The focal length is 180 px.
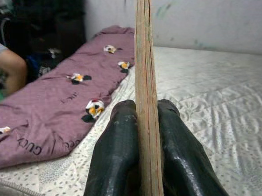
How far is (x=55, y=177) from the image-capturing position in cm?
50.9

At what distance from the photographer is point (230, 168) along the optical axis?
1.690 feet

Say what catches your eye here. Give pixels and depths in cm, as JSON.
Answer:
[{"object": "thin flat board", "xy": [144, 79], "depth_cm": 8.3}]

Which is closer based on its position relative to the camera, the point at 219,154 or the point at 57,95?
the point at 219,154

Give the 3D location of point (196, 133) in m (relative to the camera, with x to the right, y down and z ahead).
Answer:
(0.231, 0.127, 0.635)

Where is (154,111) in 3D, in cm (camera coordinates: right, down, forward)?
(0.9, 0.5, 7.4)

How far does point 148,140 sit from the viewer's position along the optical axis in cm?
6.8

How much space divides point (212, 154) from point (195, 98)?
324mm

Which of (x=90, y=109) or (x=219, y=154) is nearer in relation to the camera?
(x=219, y=154)

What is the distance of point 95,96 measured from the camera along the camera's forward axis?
2.694ft

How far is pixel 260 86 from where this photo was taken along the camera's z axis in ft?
2.98

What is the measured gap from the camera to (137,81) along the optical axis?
0.294 feet

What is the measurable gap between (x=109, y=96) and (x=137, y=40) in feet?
2.46

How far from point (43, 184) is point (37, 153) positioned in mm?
93

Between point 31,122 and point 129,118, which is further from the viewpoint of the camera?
point 31,122

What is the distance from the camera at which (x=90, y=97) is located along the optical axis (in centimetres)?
81.5

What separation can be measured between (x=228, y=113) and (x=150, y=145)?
77.1 centimetres

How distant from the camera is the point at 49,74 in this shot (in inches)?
42.09
